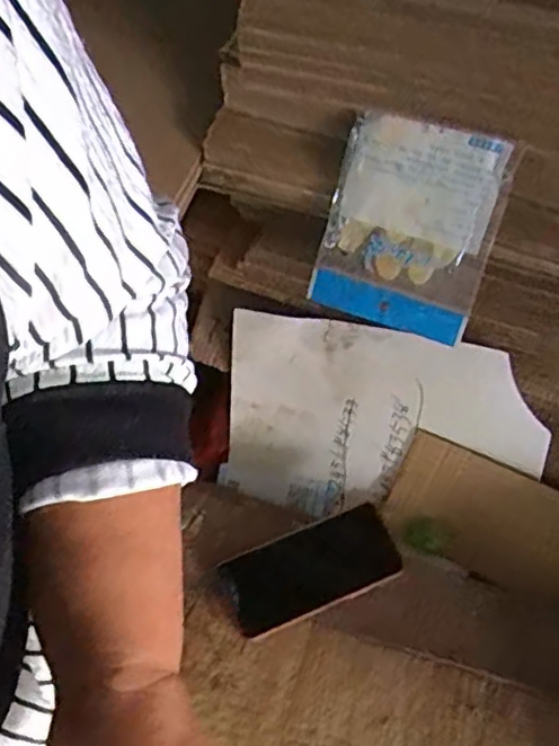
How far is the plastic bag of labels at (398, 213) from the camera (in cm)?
57.9
